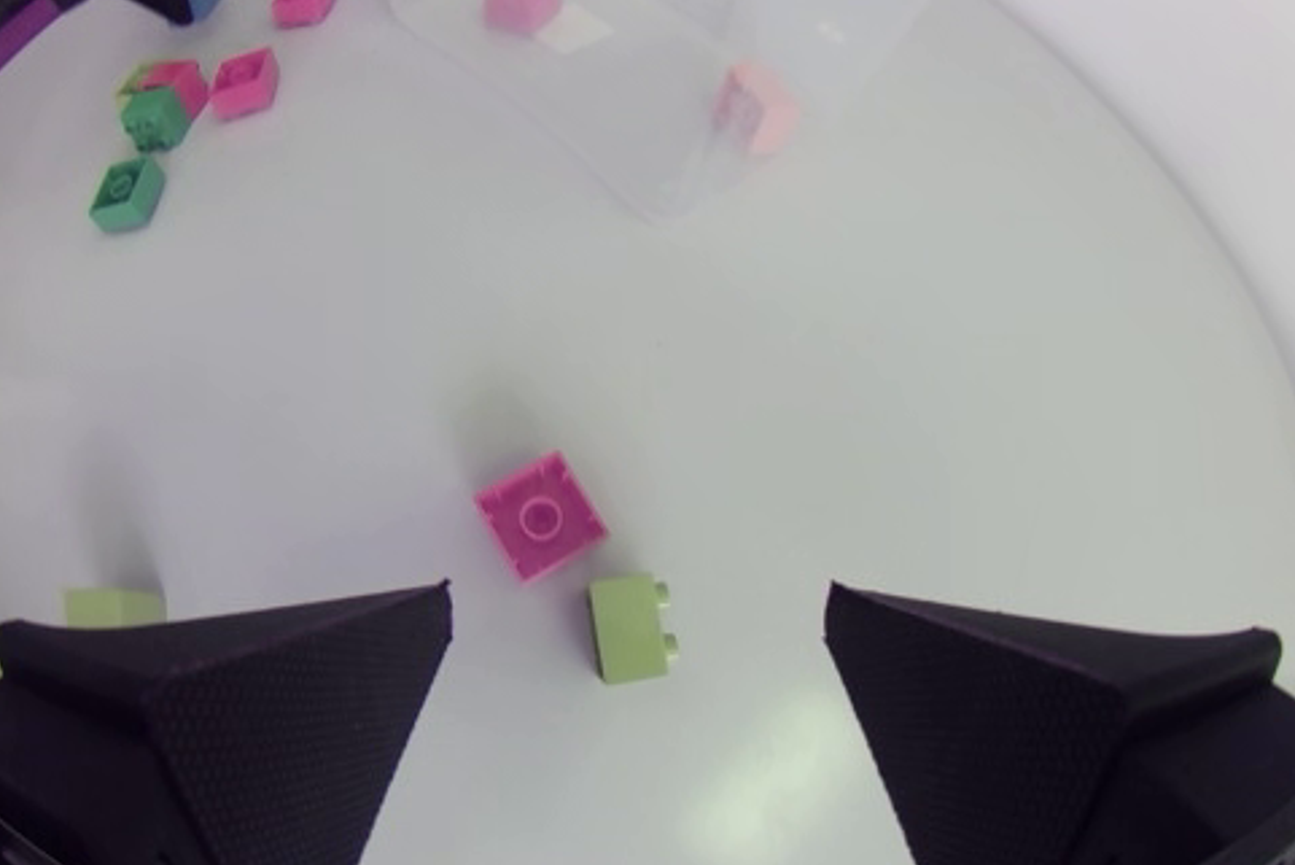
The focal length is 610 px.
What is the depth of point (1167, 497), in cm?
25.8
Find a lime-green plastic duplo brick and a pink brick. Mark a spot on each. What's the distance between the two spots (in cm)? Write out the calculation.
Lime-green plastic duplo brick: at (636, 648), depth ≈ 17.0 cm
Pink brick: at (537, 510), depth ≈ 18.9 cm
Difference across the image ≈ 4.9 cm
Depth difference = 18.9 - 17.0 = 1.9 cm
Straight-line distance = √(difference across the image² + depth difference²) = √(4.9² + 1.9²) = 5.3 cm
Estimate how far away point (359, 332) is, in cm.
21.6
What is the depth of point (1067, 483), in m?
0.247
